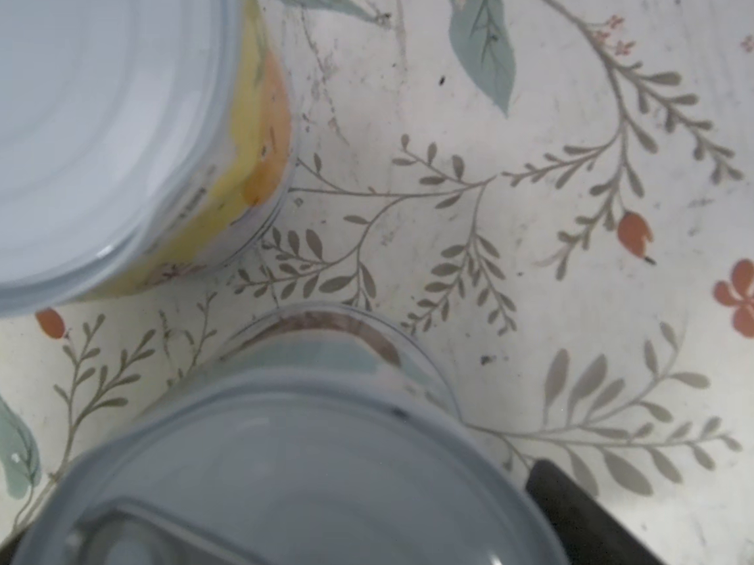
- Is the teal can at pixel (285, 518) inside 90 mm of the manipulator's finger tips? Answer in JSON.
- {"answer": true}
